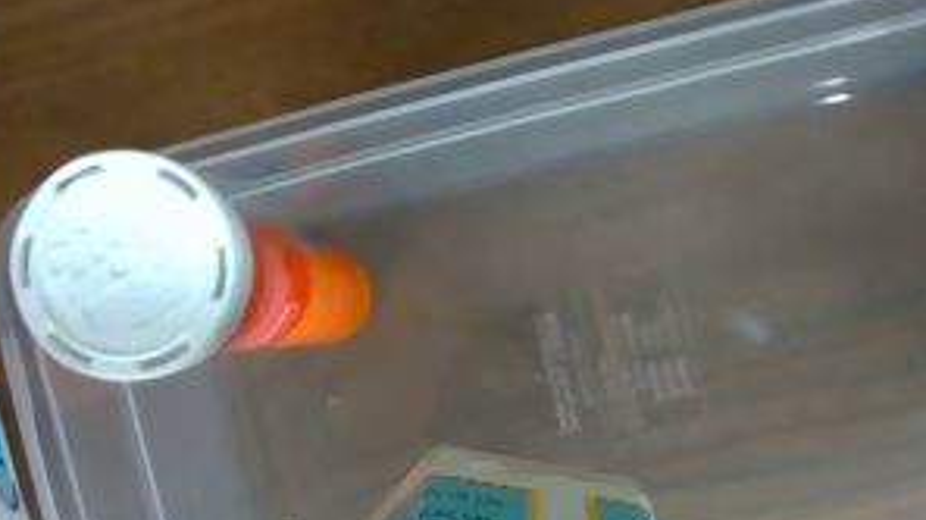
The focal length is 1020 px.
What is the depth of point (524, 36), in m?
0.29
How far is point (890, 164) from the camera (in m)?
0.29
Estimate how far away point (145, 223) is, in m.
0.15
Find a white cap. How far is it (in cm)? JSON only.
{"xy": [126, 236], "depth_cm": 15.2}
